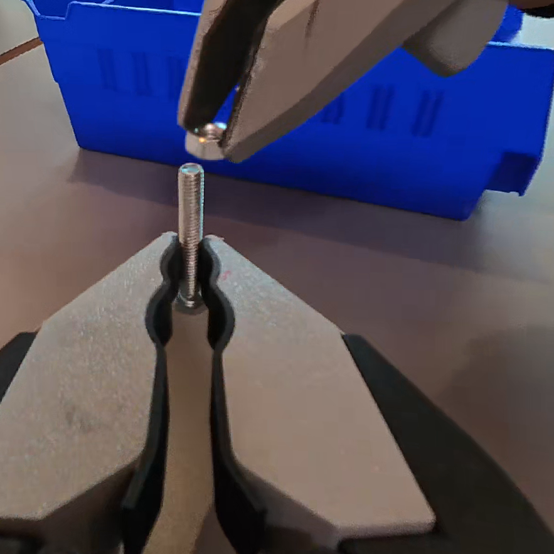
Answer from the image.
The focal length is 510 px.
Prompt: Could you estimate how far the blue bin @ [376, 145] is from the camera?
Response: 11.6 in

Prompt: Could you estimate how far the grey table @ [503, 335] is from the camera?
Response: 10.1 in

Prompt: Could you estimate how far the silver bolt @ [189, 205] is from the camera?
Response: 4.6 in

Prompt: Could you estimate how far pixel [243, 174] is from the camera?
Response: 13.1 in

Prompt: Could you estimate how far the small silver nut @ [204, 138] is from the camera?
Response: 4.4 in

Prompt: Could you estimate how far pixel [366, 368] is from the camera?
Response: 3.6 in

